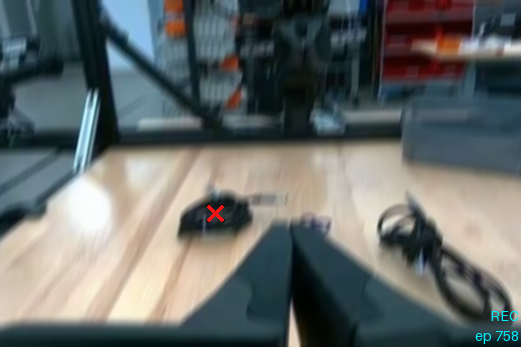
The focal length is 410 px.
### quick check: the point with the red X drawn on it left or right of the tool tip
left

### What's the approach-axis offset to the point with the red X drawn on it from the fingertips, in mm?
321

